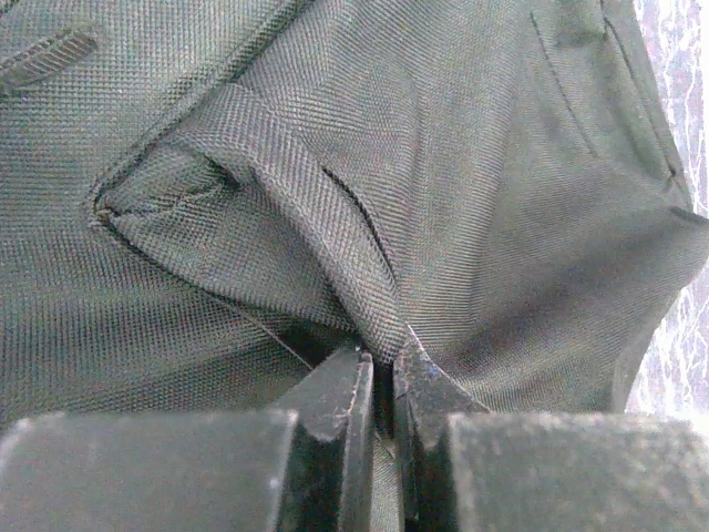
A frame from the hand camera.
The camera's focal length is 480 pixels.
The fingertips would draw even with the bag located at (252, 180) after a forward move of 6 mm.
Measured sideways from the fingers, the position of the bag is 30 mm left.
